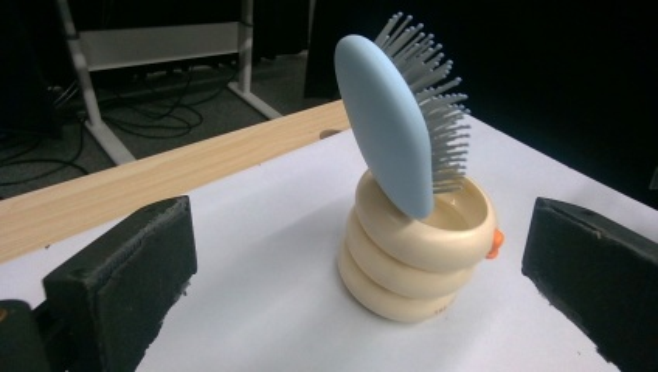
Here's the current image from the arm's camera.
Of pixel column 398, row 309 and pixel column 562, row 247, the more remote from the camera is pixel column 398, row 309.
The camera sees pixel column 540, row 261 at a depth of 83 mm.
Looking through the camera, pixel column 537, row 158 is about 521 mm away.
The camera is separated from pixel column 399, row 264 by 226 mm.
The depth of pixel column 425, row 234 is 206 mm.
